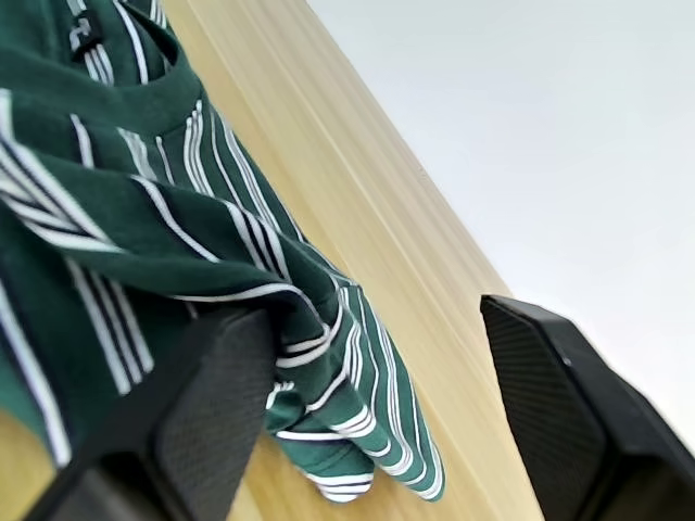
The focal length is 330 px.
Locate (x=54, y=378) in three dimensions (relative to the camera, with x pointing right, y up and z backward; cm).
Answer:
(-8.2, -2.6, -9.0)

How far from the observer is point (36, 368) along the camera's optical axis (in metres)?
0.087

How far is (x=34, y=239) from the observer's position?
0.087m

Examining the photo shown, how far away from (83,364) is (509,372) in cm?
11.6

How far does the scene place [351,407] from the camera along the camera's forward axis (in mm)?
122

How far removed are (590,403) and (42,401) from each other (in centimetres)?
12.9

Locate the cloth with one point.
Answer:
(131, 217)

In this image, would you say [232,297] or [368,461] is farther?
[368,461]

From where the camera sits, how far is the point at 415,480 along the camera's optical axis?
166 millimetres

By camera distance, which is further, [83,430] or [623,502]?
[83,430]

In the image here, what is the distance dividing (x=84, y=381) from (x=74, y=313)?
20mm

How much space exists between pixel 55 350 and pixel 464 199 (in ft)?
1.808

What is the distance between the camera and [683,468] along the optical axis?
1.74 inches

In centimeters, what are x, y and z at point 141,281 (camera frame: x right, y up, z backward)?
(-5.5, 0.0, -8.6)

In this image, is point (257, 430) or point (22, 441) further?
point (22, 441)

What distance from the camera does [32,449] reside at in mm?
116

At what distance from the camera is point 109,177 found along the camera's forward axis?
0.305 ft

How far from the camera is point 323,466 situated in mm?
142
